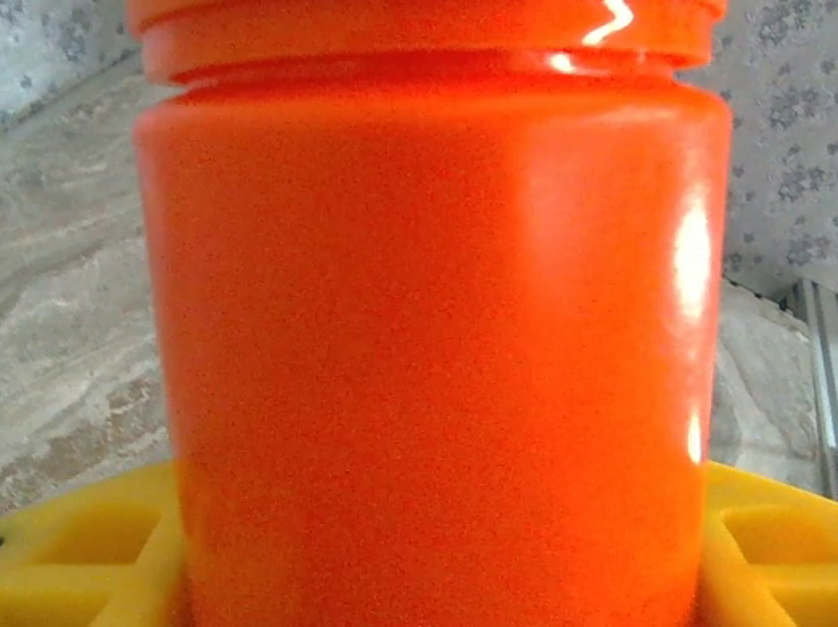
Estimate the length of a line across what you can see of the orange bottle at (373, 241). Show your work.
True size: about 5.0 cm
Endpoints: (148, 241), (719, 241)
Apparent size = 719 - 148 = 571 px
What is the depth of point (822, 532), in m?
0.064
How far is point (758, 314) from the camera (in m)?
0.639
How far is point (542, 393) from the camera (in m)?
0.048
